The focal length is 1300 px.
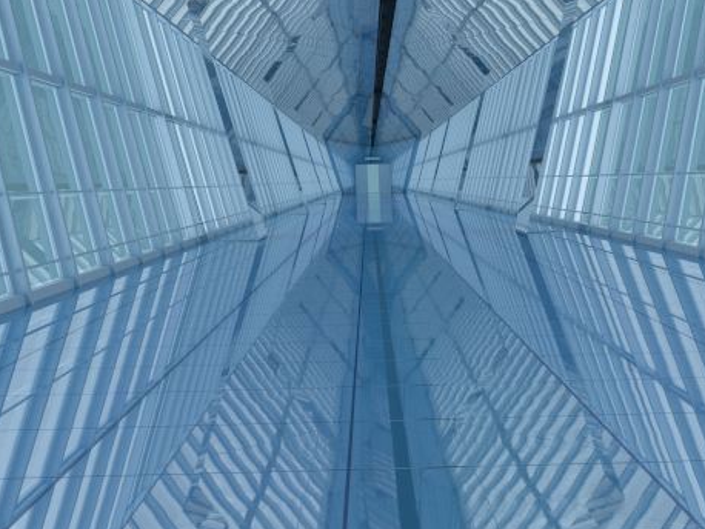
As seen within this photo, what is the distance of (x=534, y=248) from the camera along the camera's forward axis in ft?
63.5

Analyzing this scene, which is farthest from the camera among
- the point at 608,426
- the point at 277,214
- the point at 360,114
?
the point at 360,114

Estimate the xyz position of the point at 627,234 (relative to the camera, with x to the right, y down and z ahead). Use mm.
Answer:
(4143, -455, 20981)

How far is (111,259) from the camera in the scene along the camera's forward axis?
645 inches

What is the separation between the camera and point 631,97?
74.4 ft

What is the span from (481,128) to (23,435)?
3849 centimetres

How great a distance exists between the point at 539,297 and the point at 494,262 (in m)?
4.87

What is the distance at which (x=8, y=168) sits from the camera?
26.1m

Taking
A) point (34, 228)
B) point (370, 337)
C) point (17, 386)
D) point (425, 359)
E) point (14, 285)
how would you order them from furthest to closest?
point (34, 228), point (14, 285), point (370, 337), point (425, 359), point (17, 386)

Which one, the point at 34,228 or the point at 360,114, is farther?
the point at 360,114

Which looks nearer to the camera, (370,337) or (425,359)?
(425,359)

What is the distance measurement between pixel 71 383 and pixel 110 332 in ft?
8.03

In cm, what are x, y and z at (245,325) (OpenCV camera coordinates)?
(-77, 40, 1014)

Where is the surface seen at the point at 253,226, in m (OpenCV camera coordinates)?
(-1.79, -0.65, 24.88)

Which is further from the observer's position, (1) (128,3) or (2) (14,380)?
(1) (128,3)

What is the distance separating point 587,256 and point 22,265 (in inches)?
298

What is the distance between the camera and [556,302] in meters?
11.2

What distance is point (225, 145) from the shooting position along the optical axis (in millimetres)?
24807

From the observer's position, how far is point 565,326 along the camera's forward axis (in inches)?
371

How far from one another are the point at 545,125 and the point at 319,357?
17925mm

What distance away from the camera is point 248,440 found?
5.73 m

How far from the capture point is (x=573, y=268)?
1506 centimetres

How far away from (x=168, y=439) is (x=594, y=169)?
3476cm
